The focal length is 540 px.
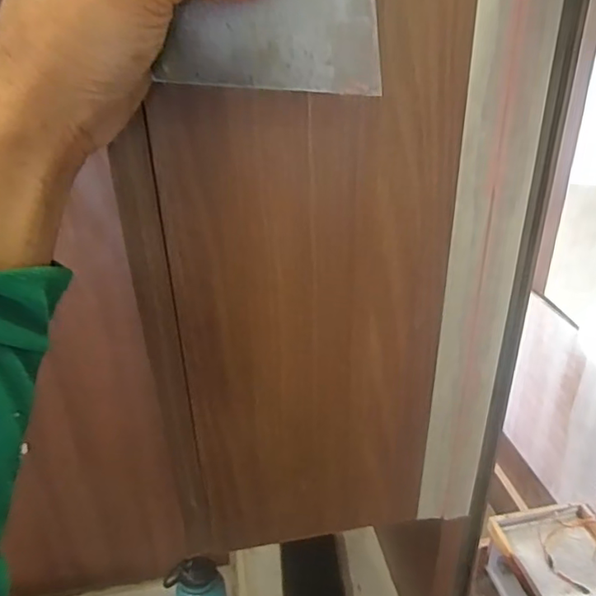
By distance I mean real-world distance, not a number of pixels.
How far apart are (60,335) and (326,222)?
847 millimetres

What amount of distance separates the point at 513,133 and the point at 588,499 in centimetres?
183.8

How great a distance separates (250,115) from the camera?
30.1 cm

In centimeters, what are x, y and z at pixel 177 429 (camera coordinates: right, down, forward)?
(-8.3, 9.2, 38.1)

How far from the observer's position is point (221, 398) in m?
0.372

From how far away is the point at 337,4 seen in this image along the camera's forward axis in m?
0.243

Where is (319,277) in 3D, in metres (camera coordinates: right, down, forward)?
(0.015, -0.012, 0.349)

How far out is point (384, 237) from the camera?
342mm

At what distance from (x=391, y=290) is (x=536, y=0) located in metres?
0.180

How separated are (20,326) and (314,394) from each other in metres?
0.199

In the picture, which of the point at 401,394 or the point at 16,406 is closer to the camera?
the point at 16,406

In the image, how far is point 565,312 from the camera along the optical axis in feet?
6.245

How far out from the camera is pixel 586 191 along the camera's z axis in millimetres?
1786

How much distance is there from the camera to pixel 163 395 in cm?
36.6

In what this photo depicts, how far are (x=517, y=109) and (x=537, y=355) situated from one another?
1894 mm

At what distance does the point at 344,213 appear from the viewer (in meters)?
0.333

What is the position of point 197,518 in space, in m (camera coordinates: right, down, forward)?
(-0.078, 0.173, 0.422)

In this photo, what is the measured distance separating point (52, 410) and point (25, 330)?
3.056ft

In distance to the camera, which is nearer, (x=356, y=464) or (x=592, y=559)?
(x=356, y=464)

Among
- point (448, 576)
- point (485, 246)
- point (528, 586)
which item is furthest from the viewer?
point (528, 586)

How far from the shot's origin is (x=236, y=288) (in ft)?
1.114

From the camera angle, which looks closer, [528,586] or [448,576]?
[448,576]

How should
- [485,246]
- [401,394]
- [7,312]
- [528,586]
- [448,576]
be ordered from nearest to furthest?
[7,312] → [485,246] → [401,394] → [448,576] → [528,586]
